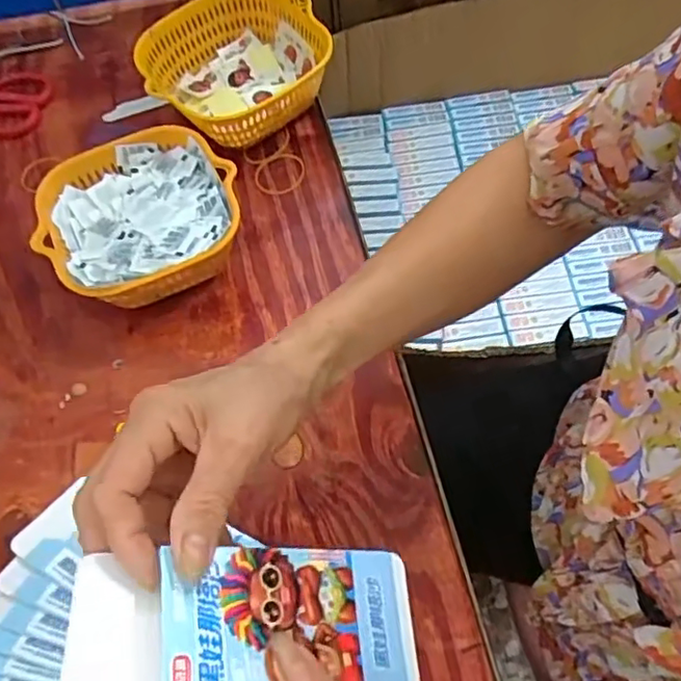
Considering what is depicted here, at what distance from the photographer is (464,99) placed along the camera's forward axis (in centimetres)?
87.8

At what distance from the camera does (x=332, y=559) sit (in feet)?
0.96

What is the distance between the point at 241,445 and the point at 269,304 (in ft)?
0.74

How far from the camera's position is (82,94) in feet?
2.02

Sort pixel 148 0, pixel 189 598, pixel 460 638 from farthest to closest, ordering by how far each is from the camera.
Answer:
pixel 148 0, pixel 460 638, pixel 189 598

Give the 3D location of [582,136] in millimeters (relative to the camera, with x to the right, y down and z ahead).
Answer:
(127, -107, 320)

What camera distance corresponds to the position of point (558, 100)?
34.66 inches

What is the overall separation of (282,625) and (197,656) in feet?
0.13

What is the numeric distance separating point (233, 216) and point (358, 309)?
0.17 meters

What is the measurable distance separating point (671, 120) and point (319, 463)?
0.29m

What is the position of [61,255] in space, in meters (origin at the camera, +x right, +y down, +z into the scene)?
(-0.200, -0.061, 0.449)

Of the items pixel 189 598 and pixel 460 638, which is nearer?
pixel 189 598

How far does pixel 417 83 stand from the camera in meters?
0.87

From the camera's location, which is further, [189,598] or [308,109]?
[308,109]

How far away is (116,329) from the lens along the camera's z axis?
489 mm

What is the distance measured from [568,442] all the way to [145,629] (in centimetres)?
30.7

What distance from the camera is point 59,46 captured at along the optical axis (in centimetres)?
63.7

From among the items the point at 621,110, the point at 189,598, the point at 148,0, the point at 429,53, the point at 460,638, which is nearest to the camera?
the point at 189,598

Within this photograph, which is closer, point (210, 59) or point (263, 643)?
point (263, 643)

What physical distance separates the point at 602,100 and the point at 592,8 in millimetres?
652

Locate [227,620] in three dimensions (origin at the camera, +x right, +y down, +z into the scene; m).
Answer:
(-0.047, 0.115, 0.255)

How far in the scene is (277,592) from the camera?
0.895ft

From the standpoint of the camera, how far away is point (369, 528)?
40.4cm
